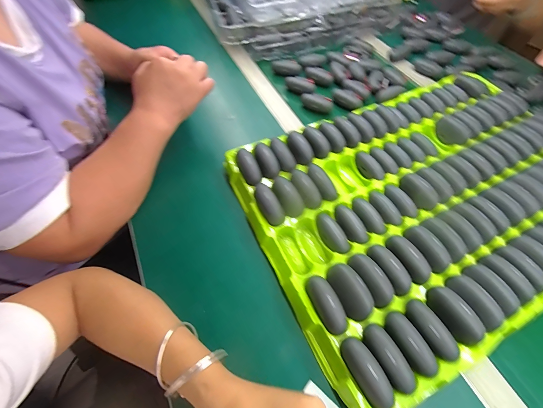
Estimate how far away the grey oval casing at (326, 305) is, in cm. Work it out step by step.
Edge pixels: (312, 276), (342, 333)
True span ~ 7.3 cm
Apparent span = sqrt((342 - 312)**2 + (333 - 276)**2) = 64 px
Focal length ~ 260 px
Depth = focal length * true span / apparent span = 260 * 7.3 / 64 = 29.7 cm
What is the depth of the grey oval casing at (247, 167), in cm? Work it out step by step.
Edge pixels: (239, 149), (258, 183)
True span ~ 5.9 cm
Apparent span = sqrt((258 - 239)**2 + (183 - 149)**2) = 39 px
Depth = focal length * true span / apparent span = 260 * 5.9 / 39 = 39.3 cm
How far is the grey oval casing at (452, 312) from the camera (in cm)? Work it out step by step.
Edge pixels: (433, 288), (477, 342)
True span ~ 8.0 cm
Apparent span = sqrt((477 - 433)**2 + (342 - 288)**2) = 70 px
Depth = focal length * true span / apparent span = 260 * 8.0 / 70 = 29.7 cm
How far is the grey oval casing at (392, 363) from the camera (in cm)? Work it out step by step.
Edge pixels: (368, 325), (412, 392)
True span ~ 8.2 cm
Apparent span = sqrt((412 - 368)**2 + (392 - 325)**2) = 80 px
Depth = focal length * true span / apparent span = 260 * 8.2 / 80 = 26.6 cm
